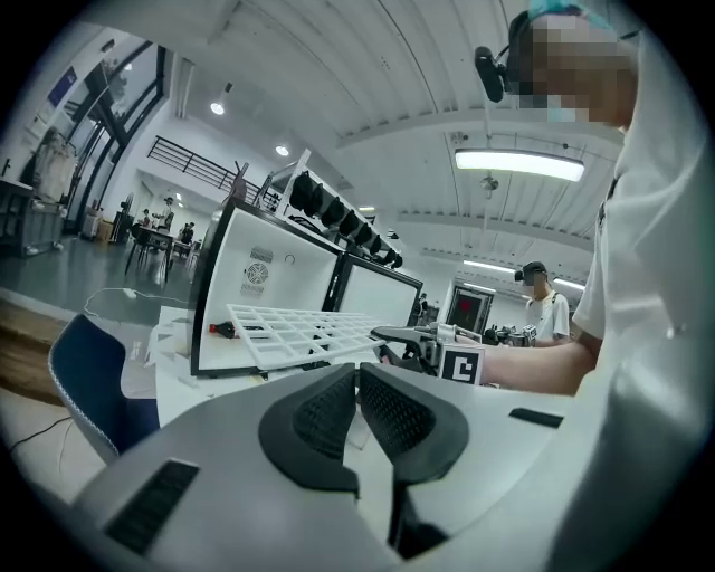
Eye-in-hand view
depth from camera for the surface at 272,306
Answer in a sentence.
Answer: The surface at 272,306 lies at roughly 66.2 centimetres from the camera.
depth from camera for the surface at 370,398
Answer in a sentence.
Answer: The surface at 370,398 lies at roughly 9.5 centimetres from the camera.
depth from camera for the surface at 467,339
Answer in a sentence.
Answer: The surface at 467,339 lies at roughly 22.4 centimetres from the camera.
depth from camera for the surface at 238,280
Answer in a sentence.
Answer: The surface at 238,280 lies at roughly 53.1 centimetres from the camera.
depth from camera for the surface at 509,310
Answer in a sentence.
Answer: The surface at 509,310 lies at roughly 385.1 centimetres from the camera.
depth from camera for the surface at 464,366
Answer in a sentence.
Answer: The surface at 464,366 lies at roughly 17.0 centimetres from the camera.
